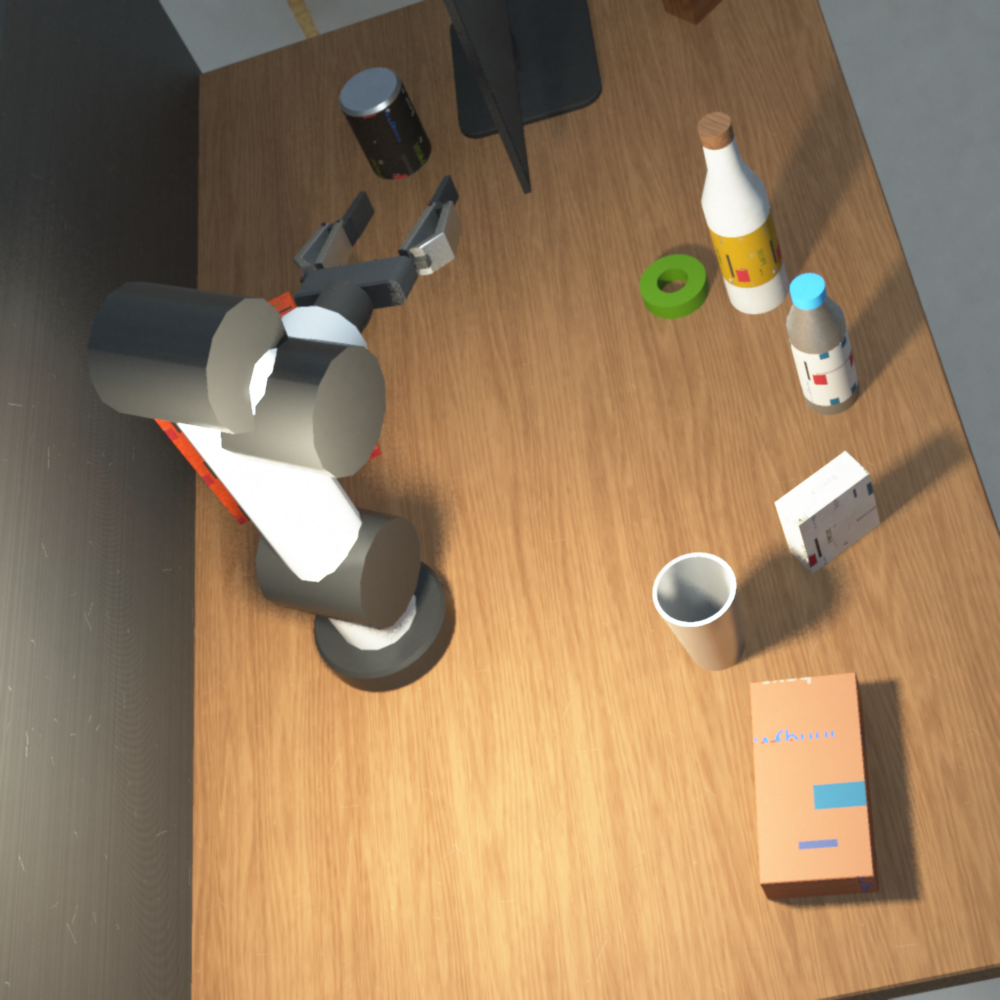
the can at [385, 123] depth (from camera): 1.80 meters.
nearer item, the box at [812, 788] vs the bottle at [740, 222]: The box.
the cup at [699, 600] depth value: 1.41 meters.
distance between pixel [859, 789] and the box at [812, 788]: 0.04 meters.
distance camera to pixel [297, 584]: 1.41 meters.
